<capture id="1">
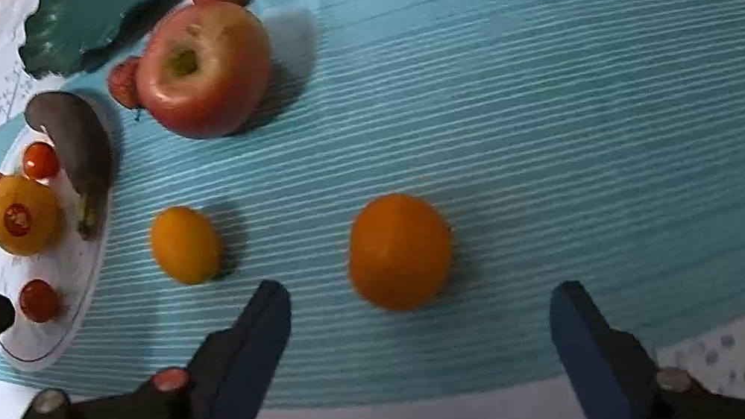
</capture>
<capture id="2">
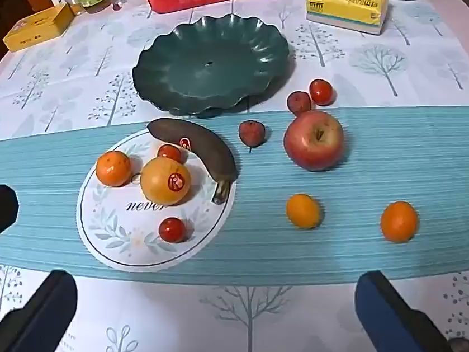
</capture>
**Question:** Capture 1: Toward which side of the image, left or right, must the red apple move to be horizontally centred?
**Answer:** right

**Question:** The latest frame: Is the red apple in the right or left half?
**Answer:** right

